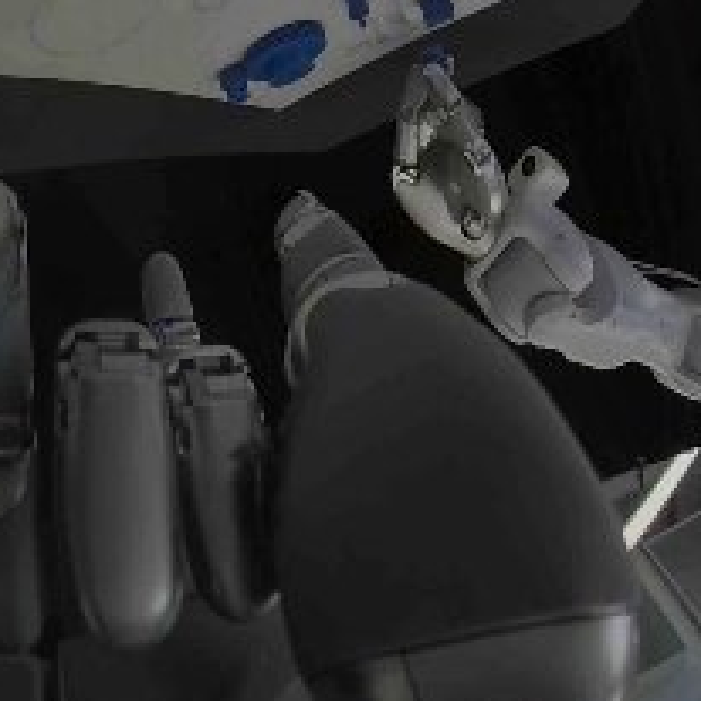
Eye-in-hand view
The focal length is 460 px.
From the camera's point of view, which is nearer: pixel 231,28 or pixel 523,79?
Pixel 231,28, by the look of it.

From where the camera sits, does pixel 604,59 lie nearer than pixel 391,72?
no

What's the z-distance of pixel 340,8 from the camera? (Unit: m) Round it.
0.3 m, roughly.

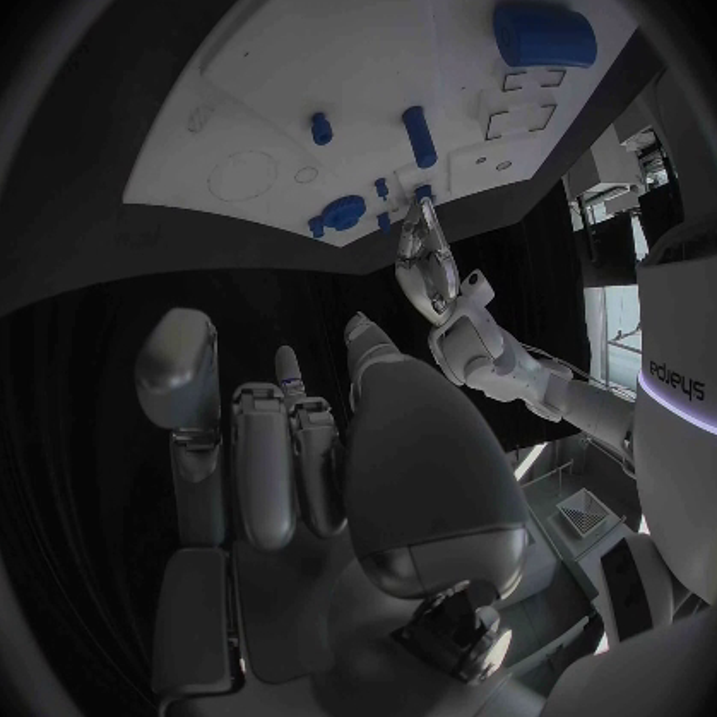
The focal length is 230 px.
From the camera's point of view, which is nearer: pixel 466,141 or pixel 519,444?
Pixel 466,141, by the look of it.

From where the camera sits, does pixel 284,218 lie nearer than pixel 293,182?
no

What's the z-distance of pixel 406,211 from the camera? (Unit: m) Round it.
0.4 m, roughly.

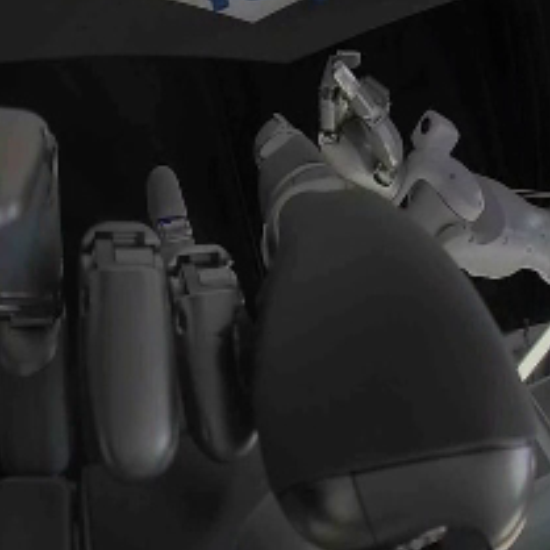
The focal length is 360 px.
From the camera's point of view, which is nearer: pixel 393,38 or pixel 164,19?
Pixel 164,19, by the look of it.

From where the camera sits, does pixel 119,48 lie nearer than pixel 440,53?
yes

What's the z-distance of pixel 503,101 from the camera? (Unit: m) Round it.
1.2 m, roughly.

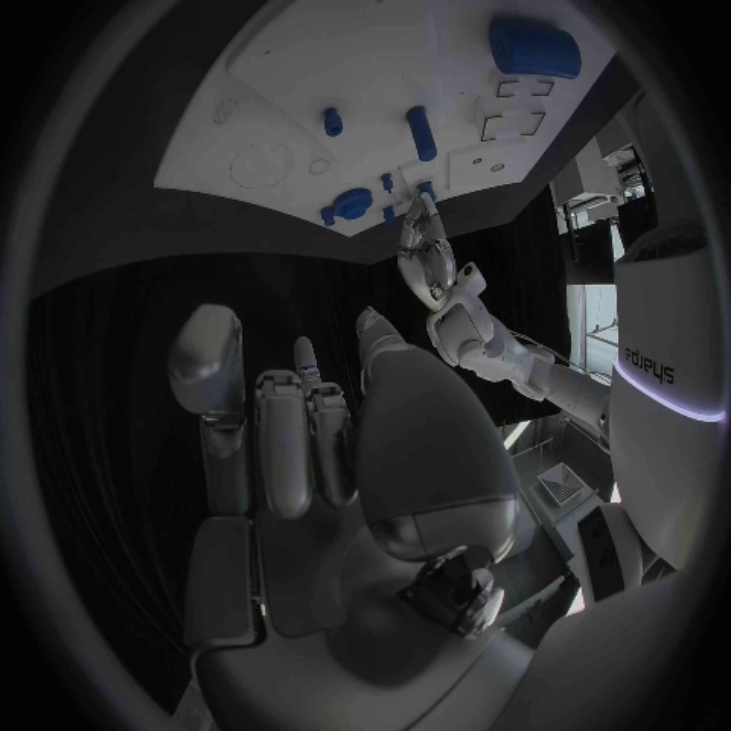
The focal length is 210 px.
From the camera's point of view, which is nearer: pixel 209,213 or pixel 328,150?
Pixel 328,150, by the look of it.

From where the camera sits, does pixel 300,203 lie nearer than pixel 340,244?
yes

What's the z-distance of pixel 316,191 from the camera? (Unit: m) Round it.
0.2 m, roughly.

